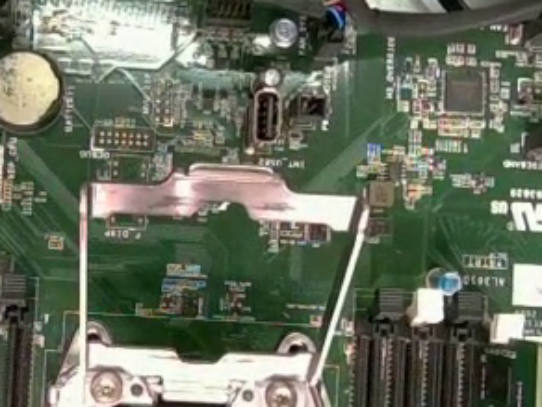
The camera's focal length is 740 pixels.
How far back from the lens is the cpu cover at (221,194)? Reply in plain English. It's roughly 15.7 centimeters from the lens.
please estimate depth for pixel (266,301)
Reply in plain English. Depth: 20.3 centimeters.
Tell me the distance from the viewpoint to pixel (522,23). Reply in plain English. Estimated at 22.5 centimeters.
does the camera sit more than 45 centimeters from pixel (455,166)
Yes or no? No.
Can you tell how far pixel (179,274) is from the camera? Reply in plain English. Maybe 20.0 centimeters.
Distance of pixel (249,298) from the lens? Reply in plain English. That's 20.3 centimeters.
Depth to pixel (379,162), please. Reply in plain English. 21.3 centimeters, roughly.
